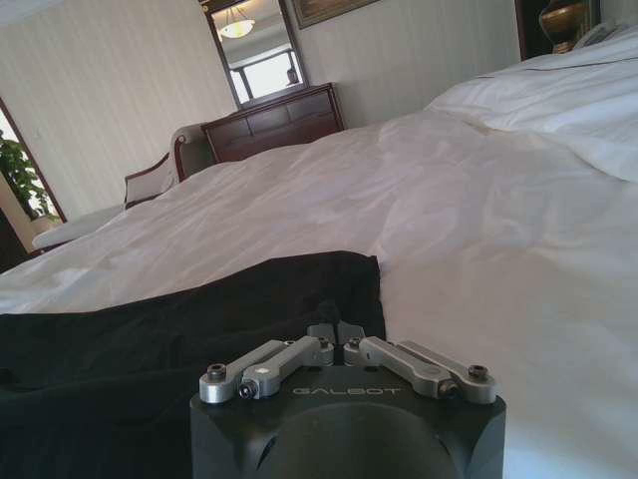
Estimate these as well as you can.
> What distance is there between the surface at [396, 196] and the surface at [63, 279]?
about 62.9 cm
> Who's farther from the camera here, the surface at [437, 113] or the surface at [62, 124]?
the surface at [62, 124]
> Give the depth of the surface at [63, 279] relative to the camera.
about 73.1 cm
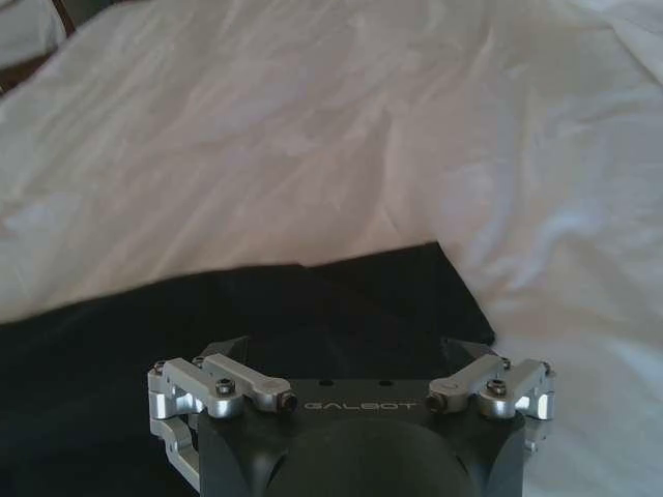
> What distance is there between the surface at [552, 308] and the surface at [444, 106]?
about 25.2 cm
> Who's farther from the camera here, the surface at [62, 76] or the surface at [522, 259]?
the surface at [62, 76]
> Give the depth of the surface at [444, 106] relative to the camera.
about 42.7 cm
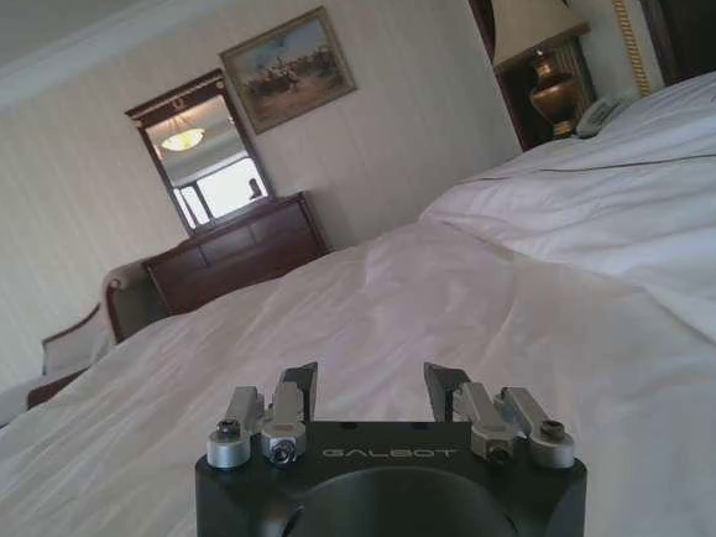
> What distance is there between the surface at [12, 248] and the surface at [157, 423]?
about 370.1 cm
> Who's farther from the camera here, the surface at [387, 79] or the surface at [40, 401]?
the surface at [387, 79]
> Give the depth of the surface at [157, 423] relative to the camera.
about 65.7 cm
